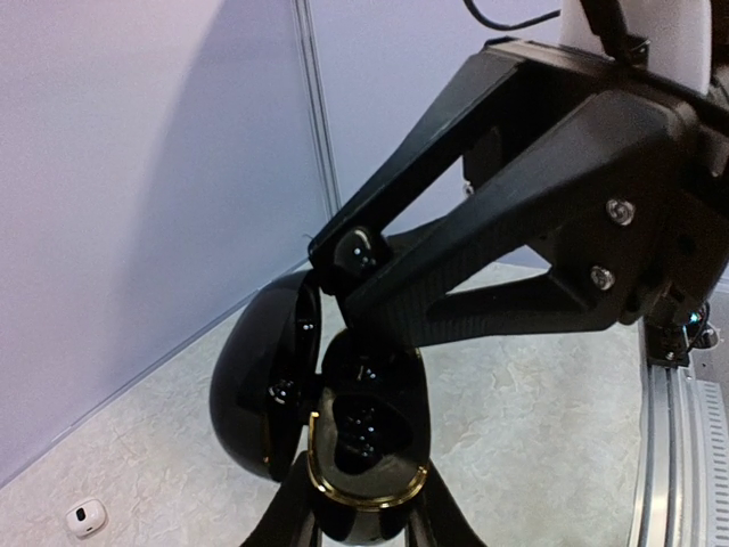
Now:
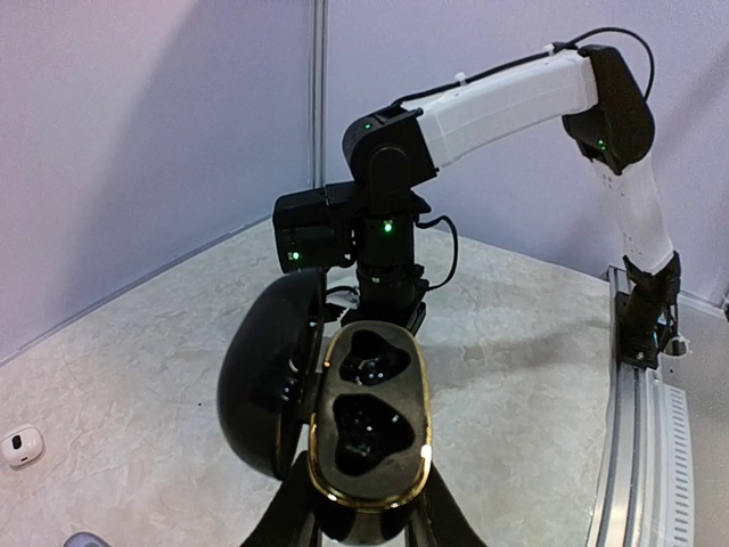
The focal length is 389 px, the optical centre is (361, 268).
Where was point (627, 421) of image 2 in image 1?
[661, 425]
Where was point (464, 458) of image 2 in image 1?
[501, 486]
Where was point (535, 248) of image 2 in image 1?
hidden
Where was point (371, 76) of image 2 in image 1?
[371, 116]
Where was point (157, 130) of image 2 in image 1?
[172, 204]
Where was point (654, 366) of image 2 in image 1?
[685, 363]
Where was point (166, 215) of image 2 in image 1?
[194, 283]
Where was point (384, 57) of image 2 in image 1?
[379, 95]
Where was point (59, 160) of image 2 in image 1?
[84, 247]
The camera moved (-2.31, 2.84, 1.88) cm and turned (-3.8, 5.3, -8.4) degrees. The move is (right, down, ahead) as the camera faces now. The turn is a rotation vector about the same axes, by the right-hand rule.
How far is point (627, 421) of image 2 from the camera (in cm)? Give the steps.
Same point in image 1: (661, 425)
Lens distortion: too large to triangulate
Depth ~ 36.7 cm
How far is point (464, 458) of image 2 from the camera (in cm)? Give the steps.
Same point in image 1: (501, 486)
Lens distortion: too large to triangulate
Depth ~ 34.4 cm
